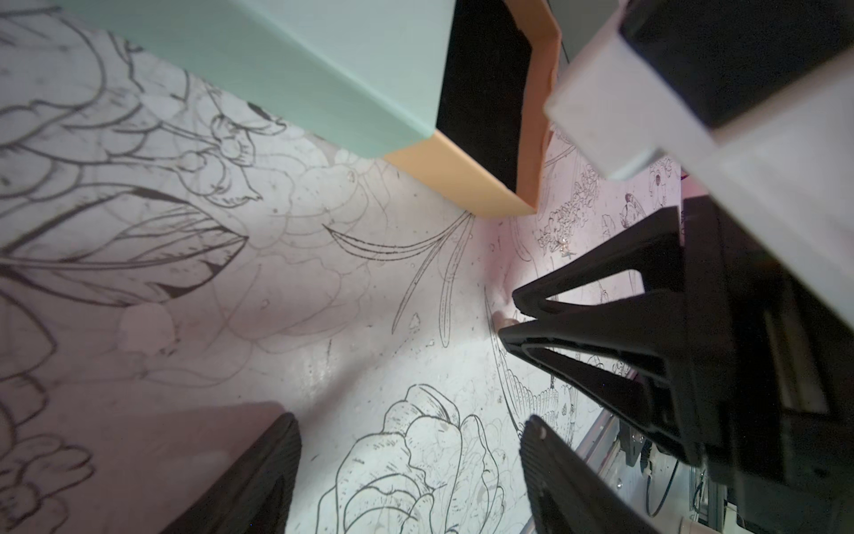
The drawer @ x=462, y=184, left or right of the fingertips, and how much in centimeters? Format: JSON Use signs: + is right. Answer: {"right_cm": 2.0}
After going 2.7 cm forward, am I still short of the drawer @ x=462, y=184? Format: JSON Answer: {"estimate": true}
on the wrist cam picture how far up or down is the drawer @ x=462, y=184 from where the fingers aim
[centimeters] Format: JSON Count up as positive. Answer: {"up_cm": 6.0}
